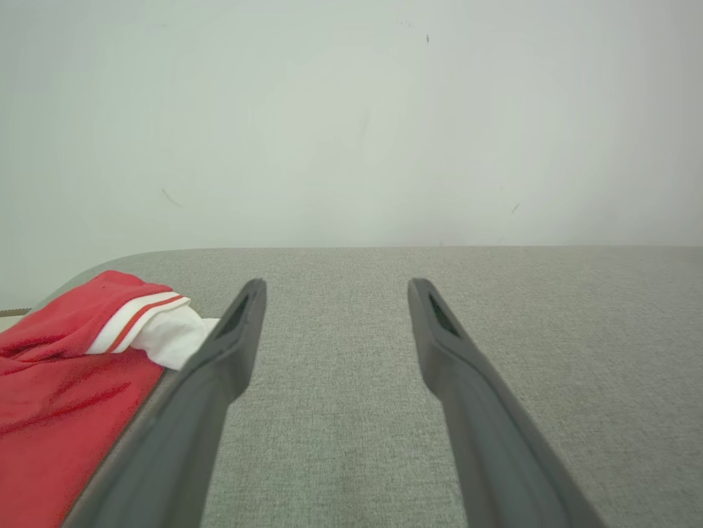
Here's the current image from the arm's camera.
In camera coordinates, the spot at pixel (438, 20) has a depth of 465mm.
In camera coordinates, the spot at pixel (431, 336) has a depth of 81mm.
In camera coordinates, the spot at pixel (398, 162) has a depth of 545mm.
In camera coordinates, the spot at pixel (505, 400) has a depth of 66mm.
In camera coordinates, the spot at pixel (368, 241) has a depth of 602mm.
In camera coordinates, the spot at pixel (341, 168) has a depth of 541mm.
